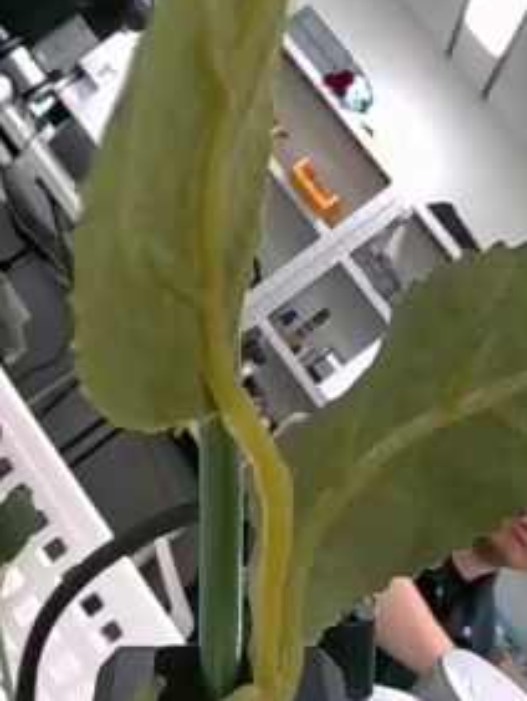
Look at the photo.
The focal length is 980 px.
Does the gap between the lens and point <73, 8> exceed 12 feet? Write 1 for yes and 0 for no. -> 0
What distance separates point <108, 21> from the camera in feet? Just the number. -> 6.7
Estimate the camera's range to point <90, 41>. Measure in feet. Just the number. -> 6.8
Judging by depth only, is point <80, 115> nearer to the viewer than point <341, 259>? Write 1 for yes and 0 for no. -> 1
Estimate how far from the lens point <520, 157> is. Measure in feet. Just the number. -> 18.9
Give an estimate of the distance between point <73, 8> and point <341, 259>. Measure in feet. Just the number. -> 12.5
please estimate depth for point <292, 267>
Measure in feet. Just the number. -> 18.8
